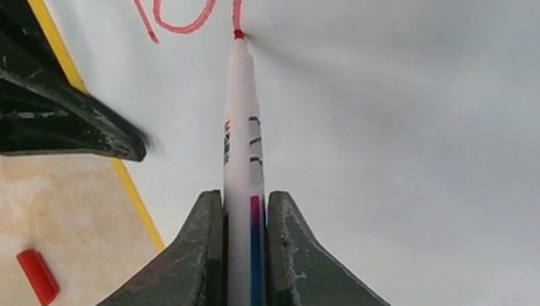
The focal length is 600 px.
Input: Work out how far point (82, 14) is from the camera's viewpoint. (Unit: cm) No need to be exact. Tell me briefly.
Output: 21 centimetres, roughly.
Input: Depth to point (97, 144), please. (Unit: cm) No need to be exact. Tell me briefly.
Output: Its depth is about 26 centimetres.
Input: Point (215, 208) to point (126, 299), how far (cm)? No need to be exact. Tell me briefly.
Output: Close to 4 centimetres.
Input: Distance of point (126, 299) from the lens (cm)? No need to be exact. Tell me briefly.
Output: 8 centimetres or so.
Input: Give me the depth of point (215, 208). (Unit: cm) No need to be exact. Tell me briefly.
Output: Somewhere near 12 centimetres.
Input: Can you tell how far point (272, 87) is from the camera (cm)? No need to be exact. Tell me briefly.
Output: Roughly 20 centimetres.
